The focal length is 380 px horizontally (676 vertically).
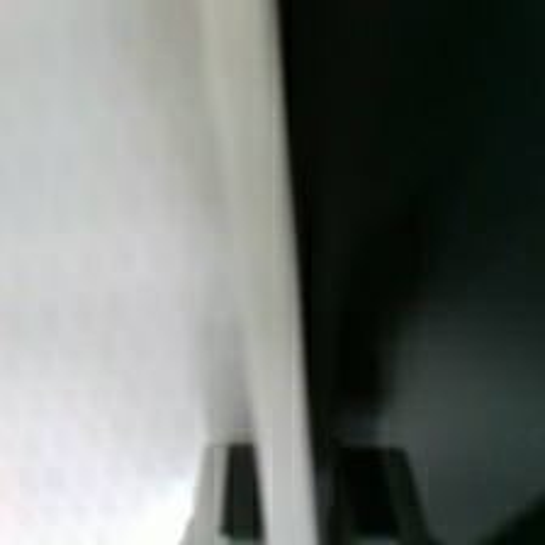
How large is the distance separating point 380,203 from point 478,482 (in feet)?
0.16

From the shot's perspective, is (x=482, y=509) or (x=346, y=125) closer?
(x=346, y=125)

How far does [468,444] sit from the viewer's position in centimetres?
9.0

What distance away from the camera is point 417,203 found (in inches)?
3.03

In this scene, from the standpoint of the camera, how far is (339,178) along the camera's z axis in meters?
0.08

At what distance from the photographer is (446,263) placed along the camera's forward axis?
0.263 ft

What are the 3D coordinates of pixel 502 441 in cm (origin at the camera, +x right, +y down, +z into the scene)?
(5.3, 2.3, 9.0)

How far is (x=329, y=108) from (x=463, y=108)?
0.082 ft

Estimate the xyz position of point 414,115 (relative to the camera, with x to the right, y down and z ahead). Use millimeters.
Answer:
(26, -16, 72)

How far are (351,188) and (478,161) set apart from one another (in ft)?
0.08

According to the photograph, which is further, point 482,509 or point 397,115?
point 482,509

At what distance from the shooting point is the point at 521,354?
0.278ft

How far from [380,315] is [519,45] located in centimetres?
3.8

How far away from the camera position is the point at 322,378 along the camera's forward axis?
0.09 metres

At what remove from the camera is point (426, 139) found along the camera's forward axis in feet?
0.24

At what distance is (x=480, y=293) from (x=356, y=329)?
0.03 metres

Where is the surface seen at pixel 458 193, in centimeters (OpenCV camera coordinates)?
(3.6, -0.8, 7.6)

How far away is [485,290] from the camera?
0.08 metres

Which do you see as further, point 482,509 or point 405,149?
point 482,509

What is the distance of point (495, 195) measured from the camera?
0.251 feet
